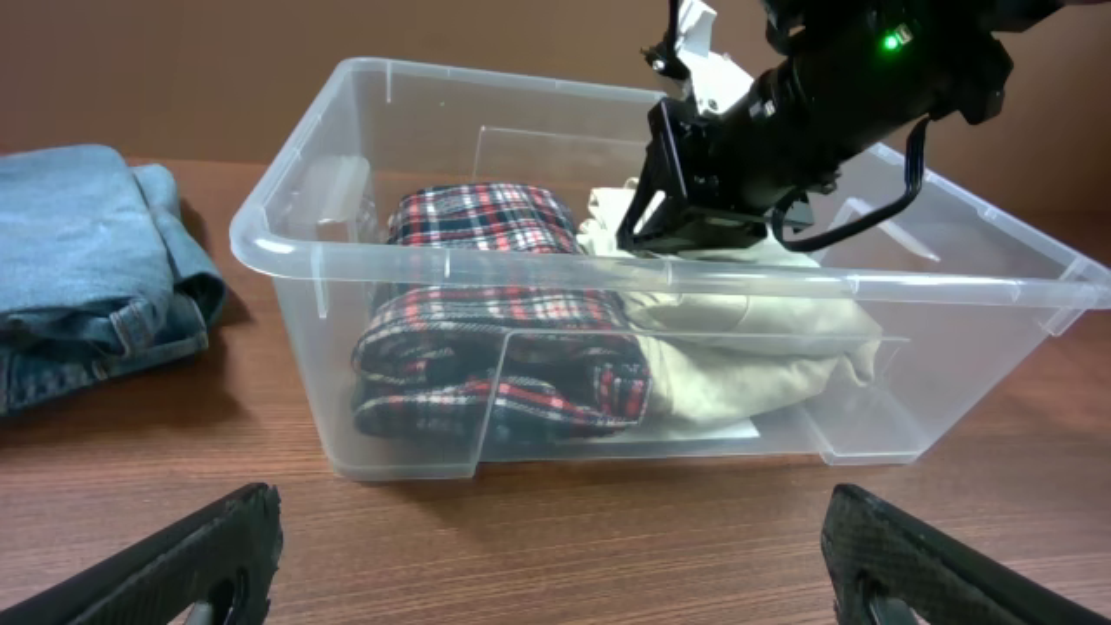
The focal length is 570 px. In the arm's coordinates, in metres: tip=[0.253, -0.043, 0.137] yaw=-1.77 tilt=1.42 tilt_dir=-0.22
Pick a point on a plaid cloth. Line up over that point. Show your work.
Plaid cloth: pixel (438, 339)
Spot straight below the gripper: below the image
Offset right in the image ≈ -0.038 m
Offset up in the image ≈ 0.114 m
Image right, in the arm's axes = (cos(yaw), sin(yaw)) = (cos(-1.77), sin(-1.77)) = (-0.198, -0.980)
Image up, in the arm's axes = (-sin(yaw), cos(yaw)) = (0.980, -0.198)
Move = offset right · image right + offset up · image up = -0.038 · (-0.198, -0.980) + 0.114 · (0.980, -0.198) = (0.119, 0.015) m
Goal = tip + move = (0.253, -0.043) + (0.119, 0.015) = (0.372, -0.028) m
Distance to move = √(0.119² + 0.015²) = 0.120 m
Lined up before moving (within 0.02 m)? 0.120 ≥ 0.02, so no
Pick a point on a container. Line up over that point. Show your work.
Container: pixel (969, 287)
Spot straight below the gripper: below the image
Offset right in the image ≈ 0.176 m
Offset up in the image ≈ 0.140 m
Image right, in the arm's axes = (cos(yaw), sin(yaw)) = (cos(-1.77), sin(-1.77)) = (-0.198, -0.980)
Image up, in the arm's axes = (-sin(yaw), cos(yaw)) = (0.980, -0.198)
Move = offset right · image right + offset up · image up = 0.176 · (-0.198, -0.980) + 0.140 · (0.980, -0.198) = (0.102, -0.200) m
Goal = tip + move = (0.253, -0.043) + (0.102, -0.200) = (0.355, -0.243) m
Distance to move = √(0.102² + (-0.200)²) = 0.225 m
Lined up before moving (within 0.02 m)? 0.225 ≥ 0.02, so no
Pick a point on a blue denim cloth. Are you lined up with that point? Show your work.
Blue denim cloth: pixel (110, 278)
Spot straight below the gripper: below the image
Offset right in the image ≈ -0.203 m
Offset up in the image ≈ 0.167 m
Image right, in the arm's axes = (cos(yaw), sin(yaw)) = (cos(-1.77), sin(-1.77)) = (-0.198, -0.980)
Image up, in the arm's axes = (-sin(yaw), cos(yaw)) = (0.980, -0.198)
Move = offset right · image right + offset up · image up = -0.203 · (-0.198, -0.980) + 0.167 · (0.980, -0.198) = (0.204, 0.166) m
Goal = tip + move = (0.253, -0.043) + (0.204, 0.166) = (0.457, 0.123) m
Distance to move = √(0.204² + 0.166²) = 0.263 m
Lined up (within 0.02 m)? 0.263 ≥ 0.02, so no
